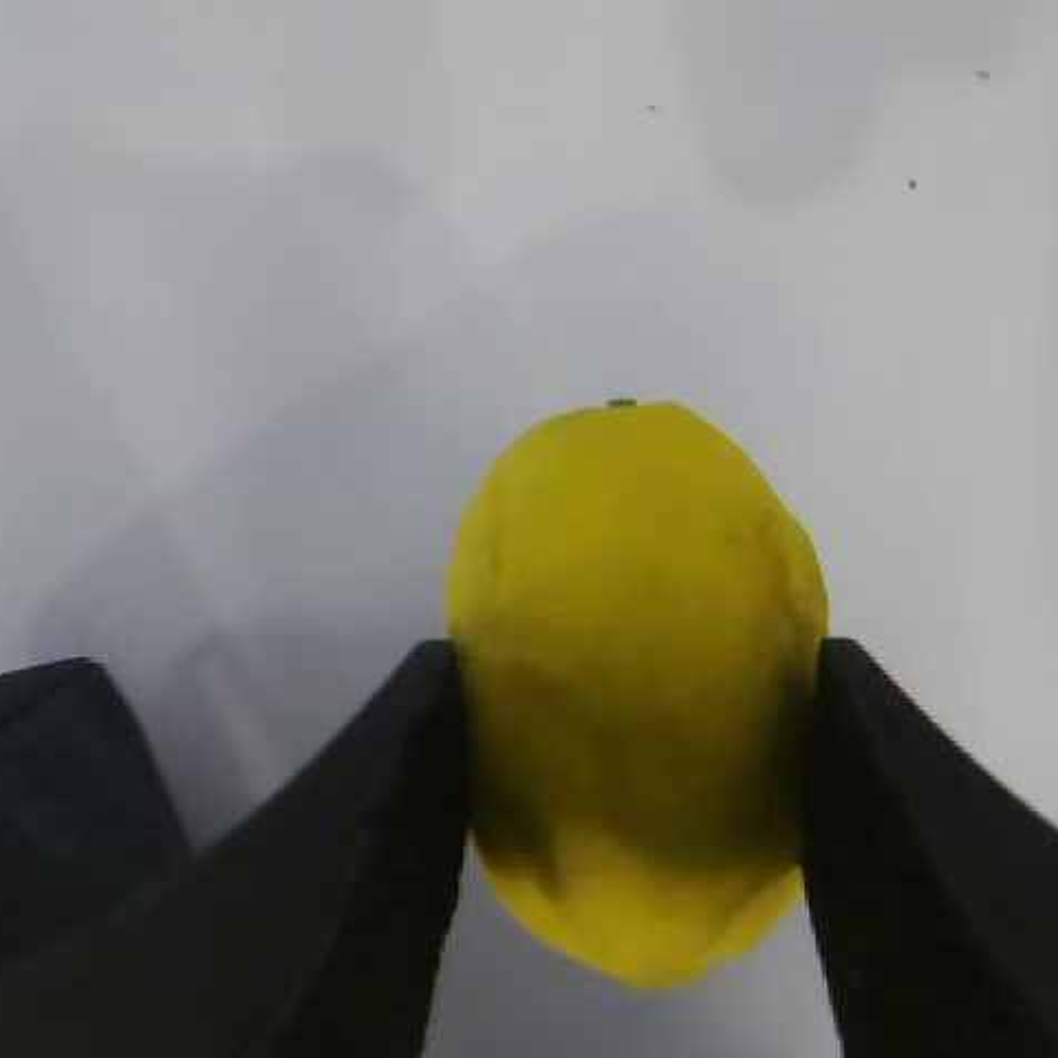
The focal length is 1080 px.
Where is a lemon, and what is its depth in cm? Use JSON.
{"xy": [640, 605], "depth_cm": 10.2}
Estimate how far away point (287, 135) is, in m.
0.338
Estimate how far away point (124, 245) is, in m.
0.349
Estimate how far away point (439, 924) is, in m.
0.104
